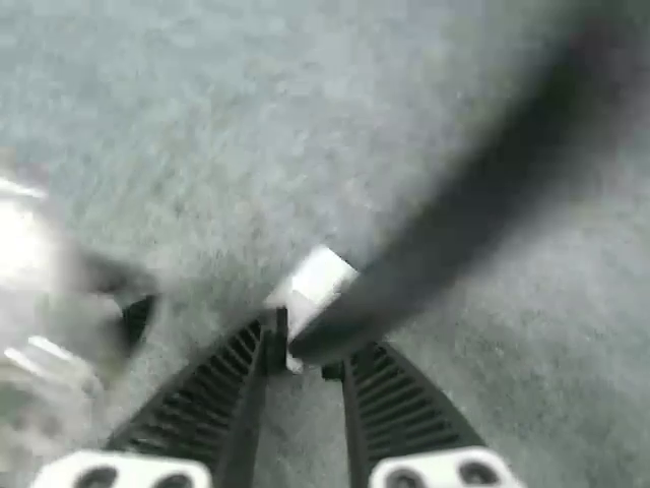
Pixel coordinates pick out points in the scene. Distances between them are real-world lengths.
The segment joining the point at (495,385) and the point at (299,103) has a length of seventeen centimetres.
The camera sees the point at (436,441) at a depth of eight centimetres.
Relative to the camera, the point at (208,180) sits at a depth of twenty-five centimetres.
